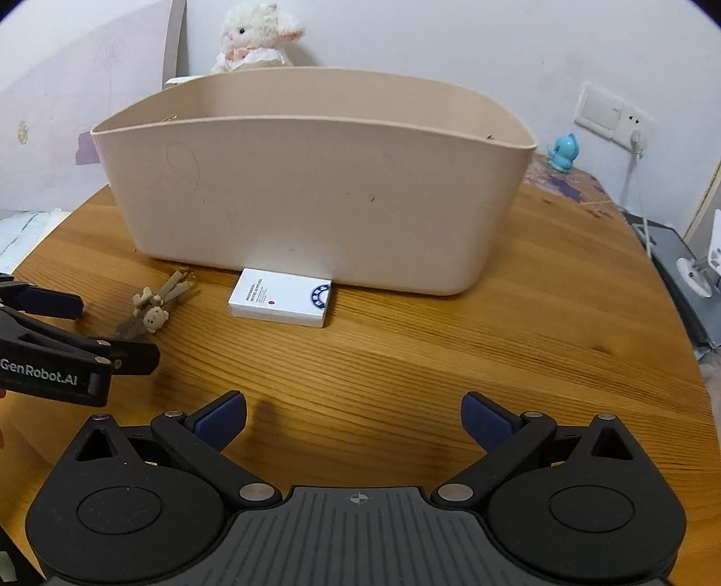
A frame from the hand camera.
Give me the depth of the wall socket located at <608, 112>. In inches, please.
15.3 inches
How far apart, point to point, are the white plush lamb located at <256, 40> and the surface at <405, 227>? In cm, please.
47.3 centimeters
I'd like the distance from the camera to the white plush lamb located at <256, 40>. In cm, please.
37.8 centimeters
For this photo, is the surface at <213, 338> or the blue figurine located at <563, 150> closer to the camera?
the surface at <213, 338>
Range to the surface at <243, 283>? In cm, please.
20.2 centimeters
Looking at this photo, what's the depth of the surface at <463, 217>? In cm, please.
16.2 centimeters
